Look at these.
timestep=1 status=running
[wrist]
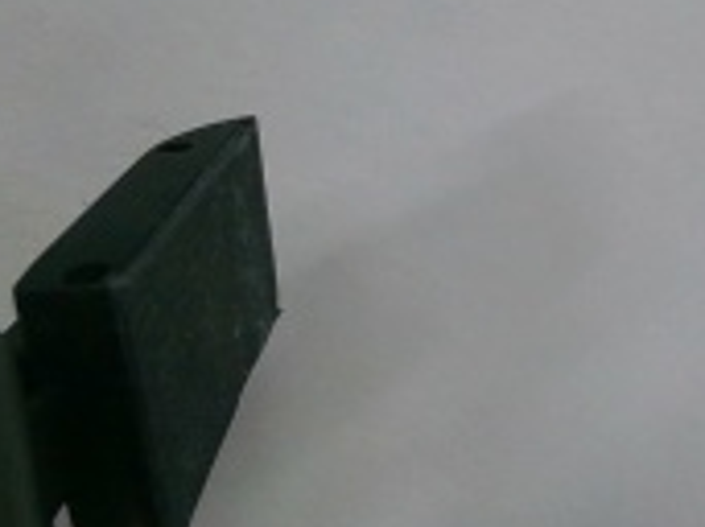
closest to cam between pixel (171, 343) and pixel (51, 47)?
Pixel (171, 343)
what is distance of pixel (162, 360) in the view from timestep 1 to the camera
~78 millimeters
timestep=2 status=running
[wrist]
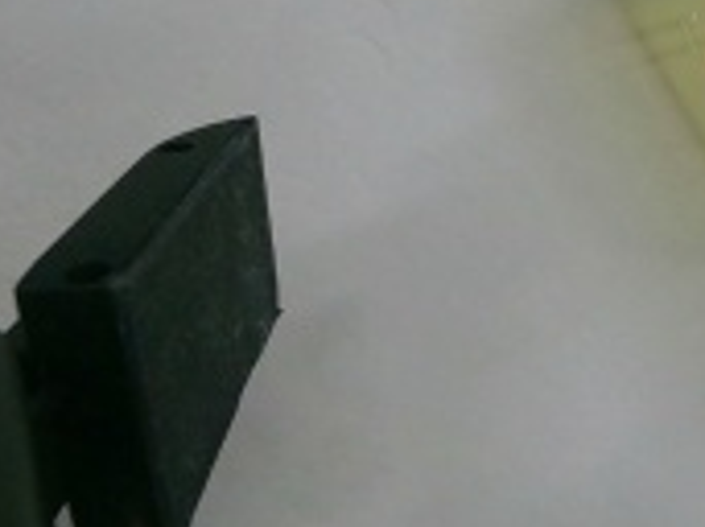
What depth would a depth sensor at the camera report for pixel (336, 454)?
~135 millimeters
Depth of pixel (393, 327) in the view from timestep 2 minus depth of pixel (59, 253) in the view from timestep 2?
~67 millimeters
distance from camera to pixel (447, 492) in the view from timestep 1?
~127 millimeters
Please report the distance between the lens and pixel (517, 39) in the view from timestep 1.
~164 millimeters
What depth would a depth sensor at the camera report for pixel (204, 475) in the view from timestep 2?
~89 millimeters
